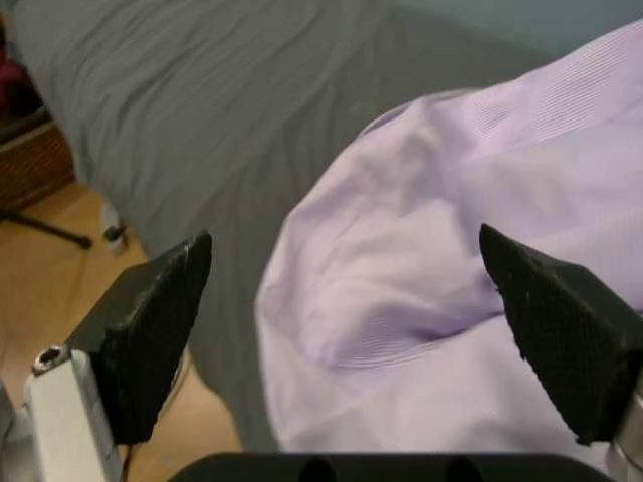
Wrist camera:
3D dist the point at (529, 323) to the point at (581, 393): 20 mm
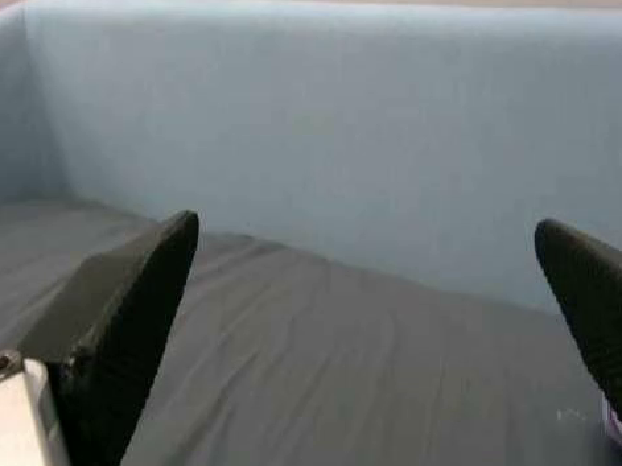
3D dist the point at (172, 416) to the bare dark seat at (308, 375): 138 mm
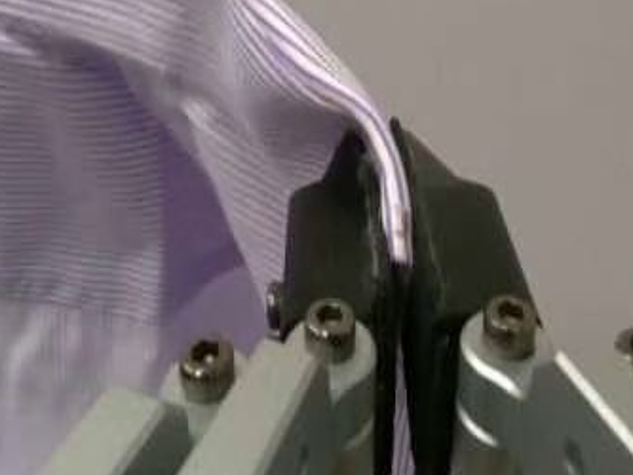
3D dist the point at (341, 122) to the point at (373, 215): 23 mm
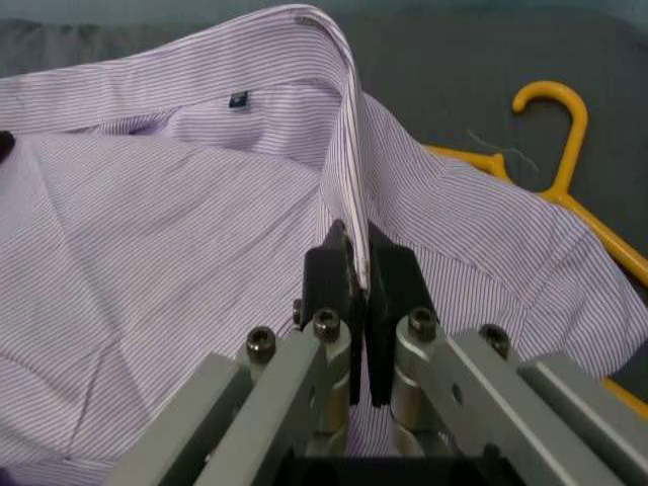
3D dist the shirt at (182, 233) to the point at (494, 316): 193 mm
